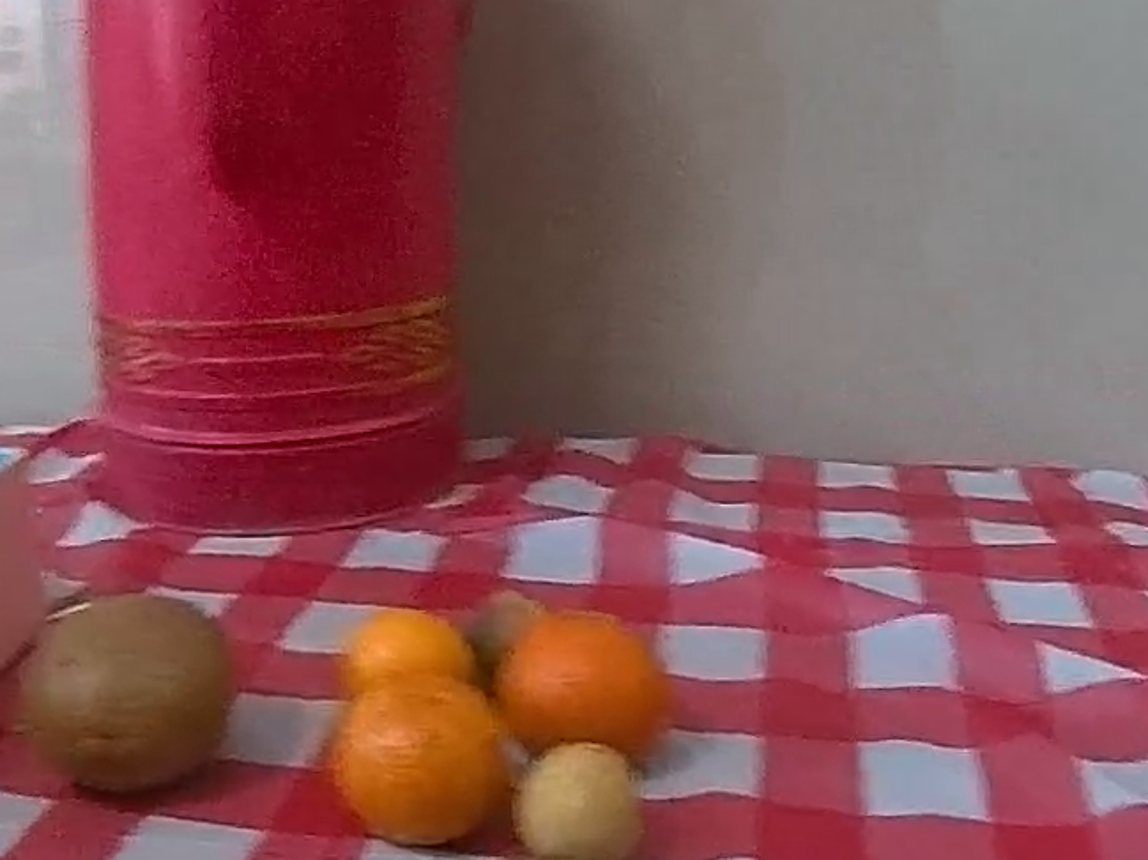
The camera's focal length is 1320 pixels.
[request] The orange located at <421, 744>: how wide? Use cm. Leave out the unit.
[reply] 3.8
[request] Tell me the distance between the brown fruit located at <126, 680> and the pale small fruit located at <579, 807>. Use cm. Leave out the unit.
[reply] 10.9
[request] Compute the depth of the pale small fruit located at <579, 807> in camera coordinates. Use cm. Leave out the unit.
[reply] 27.0
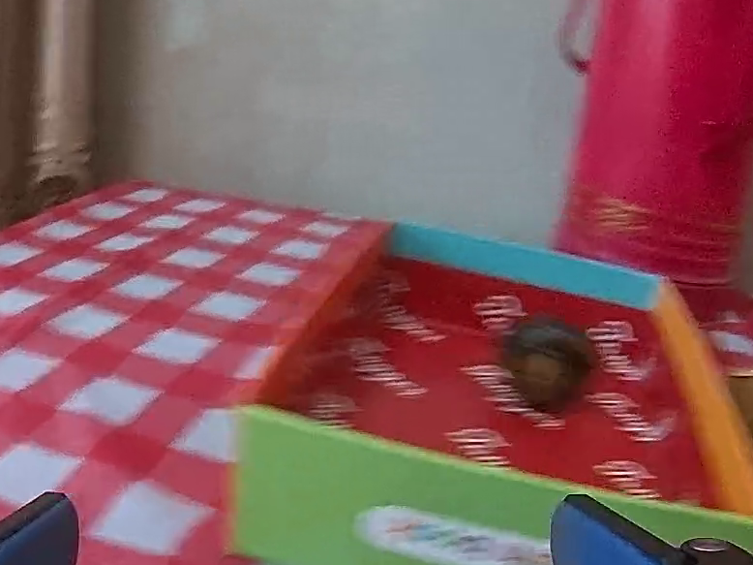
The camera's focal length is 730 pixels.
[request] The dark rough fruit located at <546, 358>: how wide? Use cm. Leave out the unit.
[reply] 4.4
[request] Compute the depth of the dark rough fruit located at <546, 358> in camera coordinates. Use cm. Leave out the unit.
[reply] 33.4
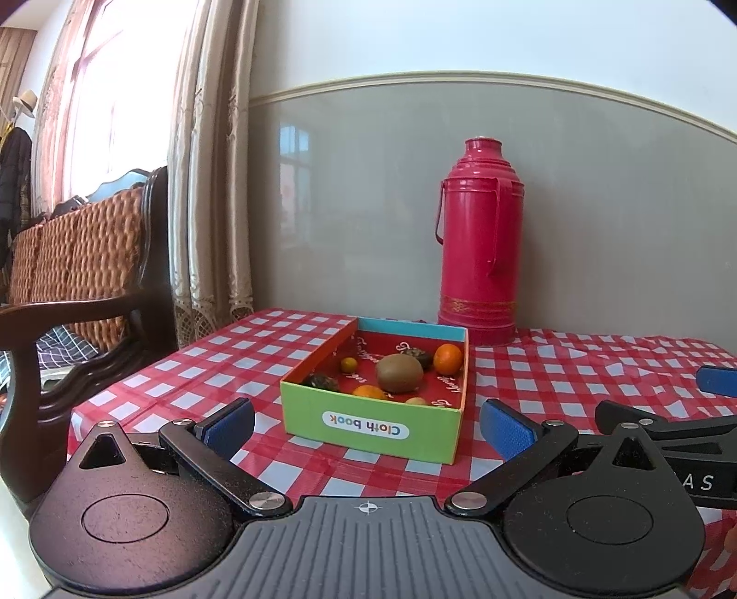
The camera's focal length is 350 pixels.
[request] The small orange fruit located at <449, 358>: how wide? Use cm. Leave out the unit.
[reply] 4.0
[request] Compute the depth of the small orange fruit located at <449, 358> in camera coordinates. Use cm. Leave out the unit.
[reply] 44.0
